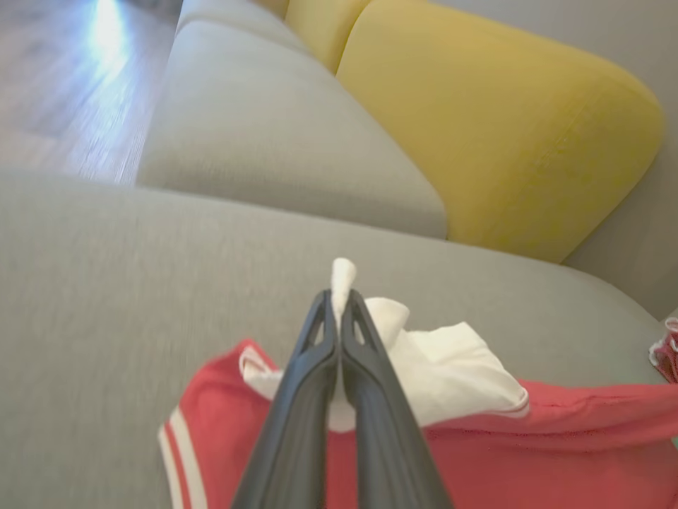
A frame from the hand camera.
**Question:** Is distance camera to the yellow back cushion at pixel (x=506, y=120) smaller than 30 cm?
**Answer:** No.

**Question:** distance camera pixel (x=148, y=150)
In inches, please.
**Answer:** 21.2 in.

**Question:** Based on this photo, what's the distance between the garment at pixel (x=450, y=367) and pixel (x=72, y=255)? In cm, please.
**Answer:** 26.2 cm.

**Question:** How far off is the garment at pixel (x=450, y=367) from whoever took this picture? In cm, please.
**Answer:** 13.4 cm.

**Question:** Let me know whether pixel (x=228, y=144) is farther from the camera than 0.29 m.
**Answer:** Yes.

